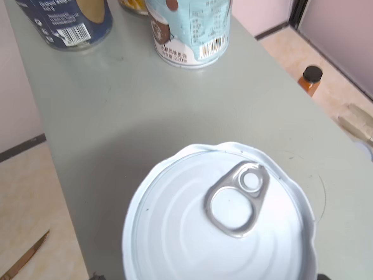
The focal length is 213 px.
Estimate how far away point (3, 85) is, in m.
0.474
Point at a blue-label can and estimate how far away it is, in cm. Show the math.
Pixel: (192, 29)
Endpoints: (151, 27), (230, 27)
Apparent size = 230 - 151 = 79 px
True size ≈ 6.8 cm
Distance = focal length * true size / apparent size = 213 * 6.8 / 79 = 18.3 cm
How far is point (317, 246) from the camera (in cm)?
13.9
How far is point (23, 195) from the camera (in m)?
0.514
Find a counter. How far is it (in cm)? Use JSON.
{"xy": [129, 118], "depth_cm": 17.9}
